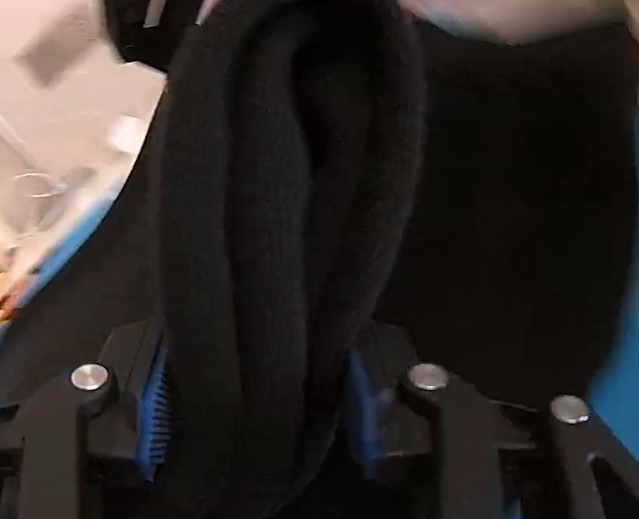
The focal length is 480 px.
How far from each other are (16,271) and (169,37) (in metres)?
0.728

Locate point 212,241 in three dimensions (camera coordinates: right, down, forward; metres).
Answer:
(-0.018, -0.003, 0.079)

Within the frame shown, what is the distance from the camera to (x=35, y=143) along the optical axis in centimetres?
81.4

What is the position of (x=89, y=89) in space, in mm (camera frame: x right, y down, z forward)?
(-441, -317, 810)

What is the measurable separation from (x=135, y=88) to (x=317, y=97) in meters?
0.888

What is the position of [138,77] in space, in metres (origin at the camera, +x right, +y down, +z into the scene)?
(-0.349, -0.346, 0.835)

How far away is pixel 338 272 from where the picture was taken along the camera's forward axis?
3.53 inches

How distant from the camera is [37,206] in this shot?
830 mm

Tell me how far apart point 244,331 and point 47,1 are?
0.915 meters

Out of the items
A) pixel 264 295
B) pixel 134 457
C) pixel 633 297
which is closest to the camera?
pixel 134 457

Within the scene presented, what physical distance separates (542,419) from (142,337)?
74mm

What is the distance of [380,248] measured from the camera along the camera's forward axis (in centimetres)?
8.8

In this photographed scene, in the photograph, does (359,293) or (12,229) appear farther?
(12,229)

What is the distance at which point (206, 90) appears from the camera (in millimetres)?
75

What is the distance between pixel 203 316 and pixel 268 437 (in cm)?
2.9

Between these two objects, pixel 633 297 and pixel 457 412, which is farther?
pixel 633 297

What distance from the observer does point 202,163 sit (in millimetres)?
77

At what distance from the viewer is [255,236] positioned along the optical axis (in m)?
0.082

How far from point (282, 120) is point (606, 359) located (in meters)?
0.136

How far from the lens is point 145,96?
0.860m

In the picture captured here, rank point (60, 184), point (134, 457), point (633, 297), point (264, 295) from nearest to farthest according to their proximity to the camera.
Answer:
point (134, 457) → point (264, 295) → point (633, 297) → point (60, 184)

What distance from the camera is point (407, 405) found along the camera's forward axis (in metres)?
0.078

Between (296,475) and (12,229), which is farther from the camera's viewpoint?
(12,229)
